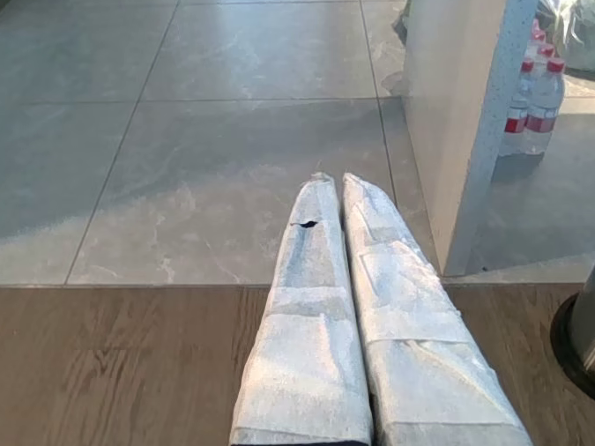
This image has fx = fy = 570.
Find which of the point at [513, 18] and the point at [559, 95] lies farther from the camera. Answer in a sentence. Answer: In terms of distance to the camera, between the point at [513, 18] and the point at [559, 95] the larger belongs to the point at [559, 95].
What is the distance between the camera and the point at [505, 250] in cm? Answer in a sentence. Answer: Along the camera's viewing axis, the point at [505, 250] is 105.8 centimetres out.
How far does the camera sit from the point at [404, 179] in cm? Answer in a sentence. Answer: The z-distance from the camera to the point at [404, 179] is 121.4 centimetres.
